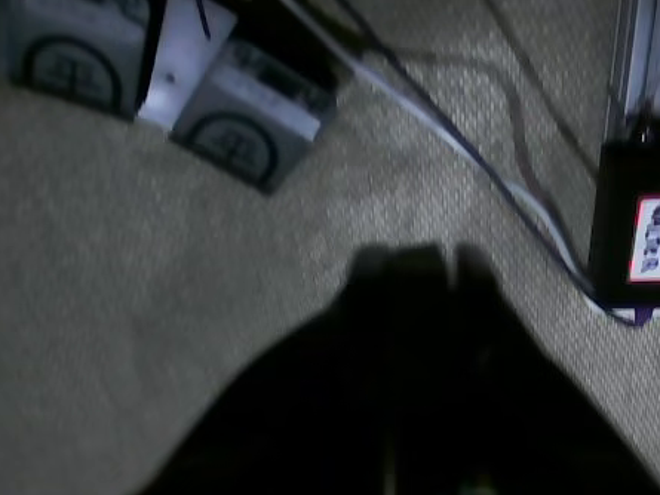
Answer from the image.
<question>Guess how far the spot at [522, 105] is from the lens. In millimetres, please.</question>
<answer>660 mm</answer>
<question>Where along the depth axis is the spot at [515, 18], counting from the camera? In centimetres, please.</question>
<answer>62.7 cm</answer>
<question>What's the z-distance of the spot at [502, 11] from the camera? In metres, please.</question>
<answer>0.626 m</answer>
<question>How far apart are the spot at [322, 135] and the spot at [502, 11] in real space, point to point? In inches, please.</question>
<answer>7.0 in</answer>
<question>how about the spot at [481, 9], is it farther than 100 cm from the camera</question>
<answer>No</answer>
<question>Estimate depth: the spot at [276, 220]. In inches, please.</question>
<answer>29.2 in</answer>
